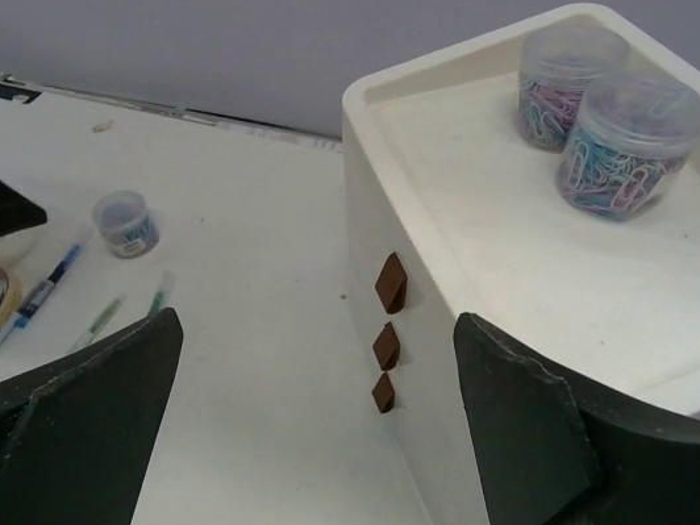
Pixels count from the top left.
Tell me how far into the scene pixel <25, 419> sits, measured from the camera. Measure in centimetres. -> 7.5 centimetres
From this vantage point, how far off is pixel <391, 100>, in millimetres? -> 357 millimetres
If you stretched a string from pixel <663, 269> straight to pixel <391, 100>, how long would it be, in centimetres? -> 19.8 centimetres
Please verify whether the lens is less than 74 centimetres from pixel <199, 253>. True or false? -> true
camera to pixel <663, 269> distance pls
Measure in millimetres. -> 261 millimetres
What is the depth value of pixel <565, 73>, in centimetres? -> 28.8 centimetres
